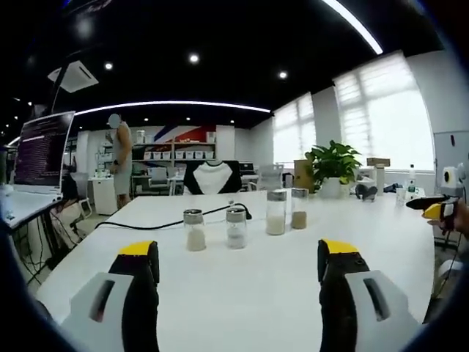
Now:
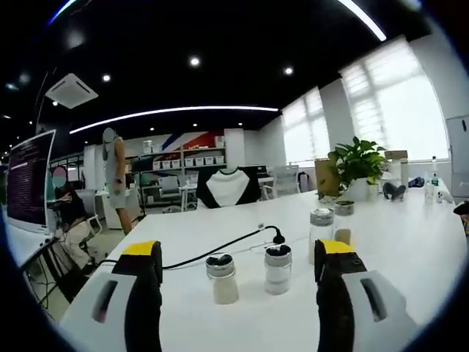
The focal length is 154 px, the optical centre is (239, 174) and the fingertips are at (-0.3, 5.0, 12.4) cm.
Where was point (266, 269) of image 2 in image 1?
[227, 227]
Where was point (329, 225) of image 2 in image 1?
[282, 201]
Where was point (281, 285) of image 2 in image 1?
[238, 240]
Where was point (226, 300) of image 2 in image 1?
[196, 248]
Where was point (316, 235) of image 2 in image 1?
[273, 209]
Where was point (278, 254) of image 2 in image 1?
[235, 212]
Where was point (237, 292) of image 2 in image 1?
[204, 244]
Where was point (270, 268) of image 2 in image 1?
[229, 225]
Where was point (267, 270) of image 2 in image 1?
[228, 228]
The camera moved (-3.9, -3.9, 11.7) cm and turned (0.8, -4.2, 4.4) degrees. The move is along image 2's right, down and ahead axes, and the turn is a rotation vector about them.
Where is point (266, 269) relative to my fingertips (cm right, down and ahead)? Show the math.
In image 1: (227, 227)
Lens distortion: too large to triangulate
Depth: about 22.1 cm
Right of the camera: about 4.6 cm
Down from the camera: about 15.9 cm
Offset = (right, down, depth) - fingertips = (4.6, 15.9, 22.1) - (-0.3, 5.0, 12.4) = (4.9, 10.9, 9.7) cm
If I closed now, would that point be between the fingertips? no
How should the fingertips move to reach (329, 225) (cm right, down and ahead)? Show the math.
In image 1: (282, 201)
Lens distortion: too large to triangulate
Depth: about 26.6 cm
Right of the camera: about 18.6 cm
Down from the camera: about 10.5 cm
Offset = (right, down, depth) - fingertips = (18.6, 10.5, 26.6) - (-0.3, 5.0, 12.4) = (18.9, 5.5, 14.2) cm
If I closed now, would that point be between the fingertips? no
